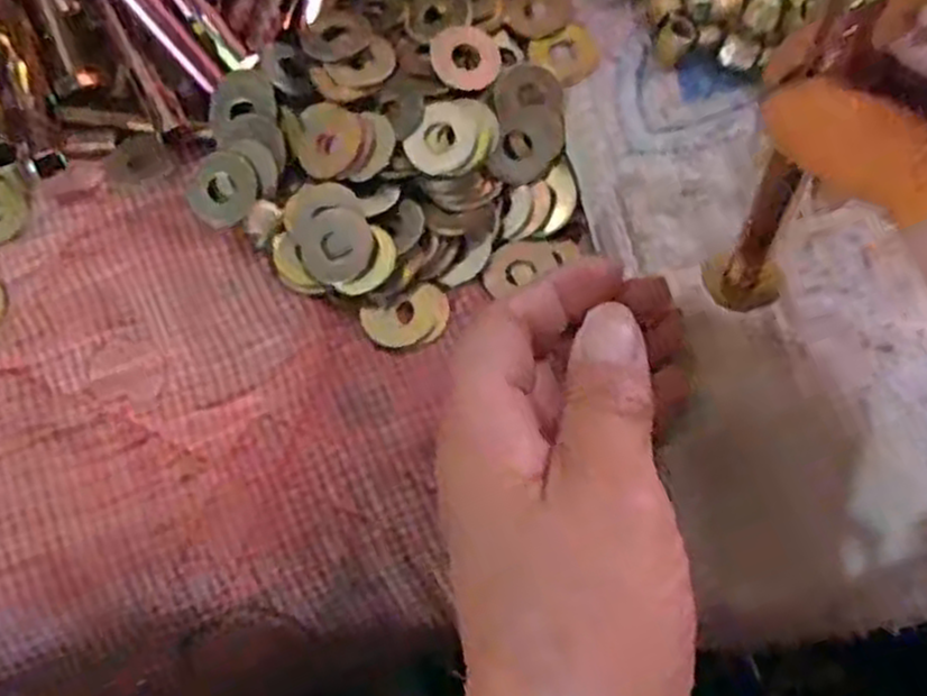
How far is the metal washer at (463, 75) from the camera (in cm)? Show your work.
Endpoints: (430, 58), (501, 58)
Physical size ≈ 2.5 cm
Apparent size = 501 − 430 = 71 px
Focal length ≈ 870 px
Distance = focal length × physical size / apparent size = 870 × 2.5 / 71 = 30.6 cm
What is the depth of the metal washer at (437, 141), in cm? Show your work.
Endpoints: (402, 142), (476, 142)
Physical size ≈ 2.5 cm
Apparent size = 476 − 402 = 74 px
Distance = focal length × physical size / apparent size = 870 × 2.5 / 74 = 29.4 cm
